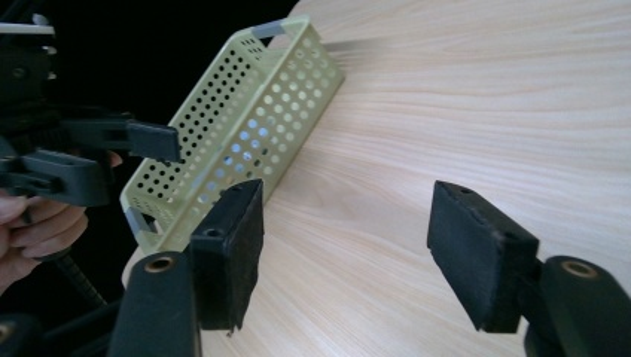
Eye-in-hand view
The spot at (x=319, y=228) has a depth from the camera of 298 millimeters.
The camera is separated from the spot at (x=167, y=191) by 485 millimeters.
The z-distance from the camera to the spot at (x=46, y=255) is 256 millimeters.
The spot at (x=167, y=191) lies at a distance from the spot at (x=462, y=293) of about 478 millimeters.
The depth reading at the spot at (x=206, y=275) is 69 millimeters.
